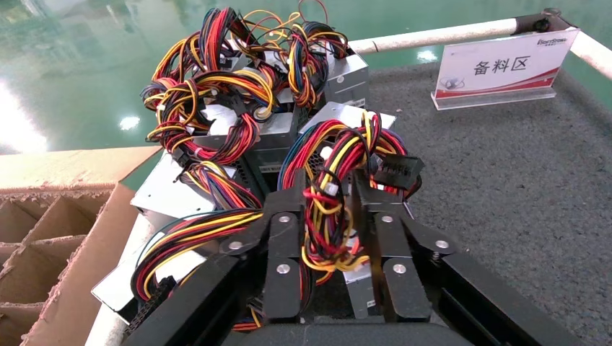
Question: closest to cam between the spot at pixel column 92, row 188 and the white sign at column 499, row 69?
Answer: the spot at pixel column 92, row 188

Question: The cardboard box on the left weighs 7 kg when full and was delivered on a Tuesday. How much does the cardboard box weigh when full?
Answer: 7 kg

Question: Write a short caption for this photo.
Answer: Gripper over bundled cables and metal boxes

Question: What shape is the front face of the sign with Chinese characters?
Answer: Roughly rectangular

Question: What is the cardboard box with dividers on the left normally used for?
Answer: It is used to hold and separate items during storage or shipping.

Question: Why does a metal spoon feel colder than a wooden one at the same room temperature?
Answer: Metal conducts heat away from your hand faster than wood does.

